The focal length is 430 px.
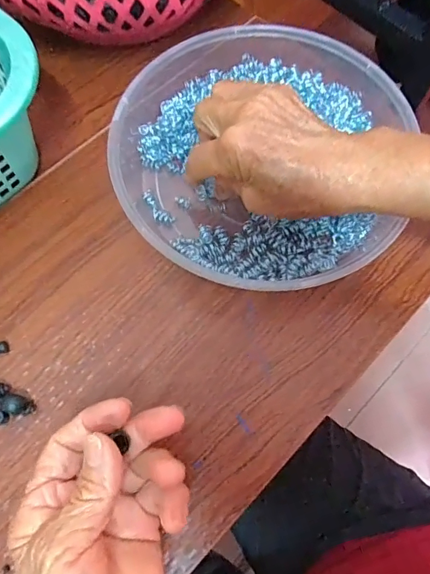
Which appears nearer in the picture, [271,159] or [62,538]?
[62,538]

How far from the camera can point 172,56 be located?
35.0 centimetres

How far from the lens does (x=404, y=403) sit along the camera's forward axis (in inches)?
32.00

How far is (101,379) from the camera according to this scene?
0.993ft

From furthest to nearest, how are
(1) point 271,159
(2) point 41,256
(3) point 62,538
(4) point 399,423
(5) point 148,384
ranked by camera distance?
(4) point 399,423
(2) point 41,256
(5) point 148,384
(1) point 271,159
(3) point 62,538

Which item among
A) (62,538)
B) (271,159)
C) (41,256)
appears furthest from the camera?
(41,256)

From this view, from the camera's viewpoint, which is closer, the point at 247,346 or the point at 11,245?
the point at 247,346

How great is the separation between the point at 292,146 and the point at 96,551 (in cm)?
22.8

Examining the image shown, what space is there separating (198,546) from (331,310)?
6.98 inches

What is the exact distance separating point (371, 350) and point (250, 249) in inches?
4.45

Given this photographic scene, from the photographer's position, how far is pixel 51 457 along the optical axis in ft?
0.755

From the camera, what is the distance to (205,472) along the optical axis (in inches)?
10.84

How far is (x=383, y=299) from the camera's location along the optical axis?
317 millimetres

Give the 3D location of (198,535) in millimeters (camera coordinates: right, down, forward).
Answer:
(-10, 153, 266)

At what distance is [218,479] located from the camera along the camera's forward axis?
275 millimetres

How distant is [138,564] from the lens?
0.221 metres

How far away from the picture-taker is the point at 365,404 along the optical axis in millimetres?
799

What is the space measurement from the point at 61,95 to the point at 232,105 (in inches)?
8.23

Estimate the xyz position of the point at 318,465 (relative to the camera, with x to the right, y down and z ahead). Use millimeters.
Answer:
(92, 158, 382)

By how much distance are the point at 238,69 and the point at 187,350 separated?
241 millimetres

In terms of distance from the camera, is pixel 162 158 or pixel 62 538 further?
pixel 162 158

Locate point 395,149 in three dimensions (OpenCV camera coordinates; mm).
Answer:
(99, -75, 234)

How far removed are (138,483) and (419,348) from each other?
76.1 cm
